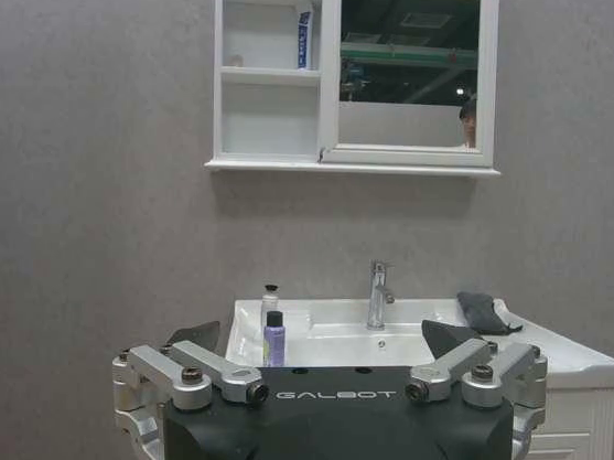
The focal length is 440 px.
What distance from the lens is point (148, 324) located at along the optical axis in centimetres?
120.8

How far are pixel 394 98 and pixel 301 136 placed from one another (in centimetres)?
27.0

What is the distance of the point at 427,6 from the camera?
3.705 feet

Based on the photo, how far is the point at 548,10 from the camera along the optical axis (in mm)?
1243

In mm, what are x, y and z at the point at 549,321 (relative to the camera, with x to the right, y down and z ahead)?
(738, 278, 1307)

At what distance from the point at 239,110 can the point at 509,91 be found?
78.4 centimetres

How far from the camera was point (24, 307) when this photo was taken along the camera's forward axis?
1165 millimetres

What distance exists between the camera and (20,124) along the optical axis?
1.122 metres

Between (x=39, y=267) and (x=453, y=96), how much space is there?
4.016 ft

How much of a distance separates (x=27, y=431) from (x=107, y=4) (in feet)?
3.962

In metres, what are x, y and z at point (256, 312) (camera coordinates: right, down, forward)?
(-0.139, 0.227, 1.184)

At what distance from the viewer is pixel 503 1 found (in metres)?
1.230

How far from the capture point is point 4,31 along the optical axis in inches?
43.43

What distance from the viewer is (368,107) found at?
114.5 centimetres

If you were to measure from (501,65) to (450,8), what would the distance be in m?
0.240

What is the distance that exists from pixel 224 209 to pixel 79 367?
1.999 feet

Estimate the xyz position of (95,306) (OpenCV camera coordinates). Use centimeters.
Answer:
(-59.2, 21.3, 118.7)

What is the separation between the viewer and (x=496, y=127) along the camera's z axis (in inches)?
49.43
